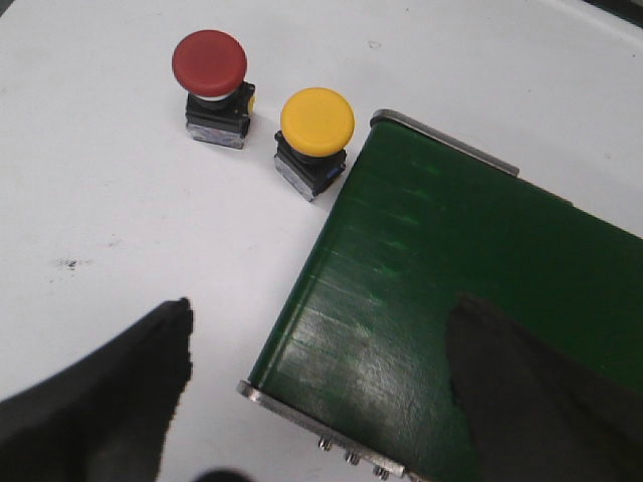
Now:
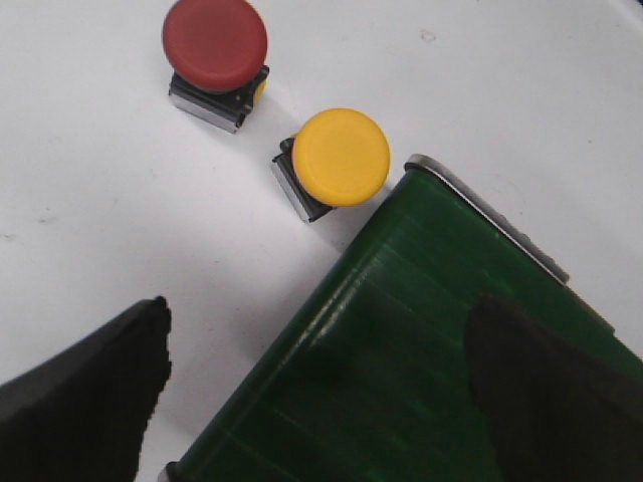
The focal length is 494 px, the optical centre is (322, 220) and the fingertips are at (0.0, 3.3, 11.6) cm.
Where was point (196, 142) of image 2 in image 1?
[214, 161]
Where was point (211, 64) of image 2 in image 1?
[209, 78]
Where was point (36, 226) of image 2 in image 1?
[107, 249]
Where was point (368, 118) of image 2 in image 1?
[330, 89]
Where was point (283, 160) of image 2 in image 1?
[280, 148]
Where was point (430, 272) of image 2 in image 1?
[406, 188]
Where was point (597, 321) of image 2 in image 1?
[554, 199]
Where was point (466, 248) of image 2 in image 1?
[430, 166]
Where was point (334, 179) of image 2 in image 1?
[314, 134]
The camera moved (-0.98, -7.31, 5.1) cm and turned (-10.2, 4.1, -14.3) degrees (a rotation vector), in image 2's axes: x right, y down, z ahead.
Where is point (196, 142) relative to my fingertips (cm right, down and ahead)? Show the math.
Match in image 1: (214, 161)
Lens distortion: small
Corrected for the turn = (214, 161) rotated by (10.2, -4.1, 14.3) degrees = (202, 36)
Parallax in y = 36 - 142 = -106 px
Pixels from centre = 36 - 220 = -184 px
Depth = (focal length × move down - pixels from centre × move ahead) / parallax = (494 × (-7.31) - (-184) × 5.1) / (-106) = (-3611.14 - (-938.4)) / (-106) = -2672.74 / (-106) = 25.2 cm
Right of the camera = (x - centre x) × depth / focal length = (196 - 322) × 25.2 / 494 = -6.4 cm
Down from the camera = (y - centre y) × depth / focal length = (142 - 220) × 25.2 / 494 = -4.0 cm
From the fingertips = (right, down, depth) - fingertips = (-6.4, -4.0, 25.2) - (0.0, 3.3, 11.6) = (-6.4, -7.3, 13.6) cm
Is that point where the fingertips would close? no
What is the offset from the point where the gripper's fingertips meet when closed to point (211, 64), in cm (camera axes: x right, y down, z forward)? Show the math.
Match in image 1: (209, 78)
Lens distortion: small
Corrected for the turn = (209, 78) rotated by (10.2, -4.1, 14.3) degrees = (215, -57)
Parallax in y = -57 - 64 = -121 px
Pixels from centre = -57 - 220 = -277 px
Depth = (focal length × move down - pixels from centre × move ahead) / parallax = (494 × (-7.31) - (-277) × 5.1) / (-121) = (-3611.14 - (-1412.7)) / (-121) = -2198.44 / (-121) = 18.2 cm
Right of the camera = (x - centre x) × depth / focal length = (211 - 322) × 18.2 / 494 = -4.1 cm
Down from the camera = (y - centre y) × depth / focal length = (64 - 220) × 18.2 / 494 = -5.7 cm
From the fingertips = (right, down, depth) - fingertips = (-4.1, -5.7, 18.2) - (0.0, 3.3, 11.6) = (-4.1, -9.0, 6.6) cm
Is that point where the fingertips would close? no
